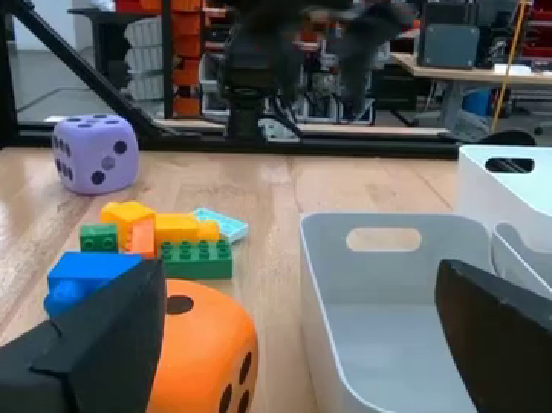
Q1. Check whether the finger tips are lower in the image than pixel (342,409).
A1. No.

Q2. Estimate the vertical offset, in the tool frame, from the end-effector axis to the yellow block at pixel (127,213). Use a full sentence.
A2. In the gripper's frame, the vertical correction needed to align with the yellow block at pixel (127,213) is 12 centimetres down.

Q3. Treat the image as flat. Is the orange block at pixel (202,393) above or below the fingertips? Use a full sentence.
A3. In the image, the orange block at pixel (202,393) is below the fingertips.

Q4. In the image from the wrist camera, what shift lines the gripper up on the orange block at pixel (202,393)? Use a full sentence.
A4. Aiming the tool tip at the orange block at pixel (202,393) without moving forward requires 3 centimetres to the left and 10 centimetres down.

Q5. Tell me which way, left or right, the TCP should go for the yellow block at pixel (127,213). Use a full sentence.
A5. Horizontally, the yellow block at pixel (127,213) is offset from the gripper to the left.

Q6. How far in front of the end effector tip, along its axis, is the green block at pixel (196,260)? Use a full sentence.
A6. The forward offset of the green block at pixel (196,260) from the gripper's fingertips along the gripper's axis is 28 centimetres.

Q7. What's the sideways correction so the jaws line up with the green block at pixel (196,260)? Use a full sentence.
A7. The lateral shift required before the jaws line up with the green block at pixel (196,260) is 6 centimetres to the left.

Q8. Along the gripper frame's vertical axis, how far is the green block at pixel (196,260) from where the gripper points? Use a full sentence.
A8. The up/down move of the end effector in its own frame that lines it up with the green block at pixel (196,260) is 14 centimetres down.

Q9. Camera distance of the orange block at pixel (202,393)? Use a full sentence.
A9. The distance from the camera to the orange block at pixel (202,393) is 21 centimetres.

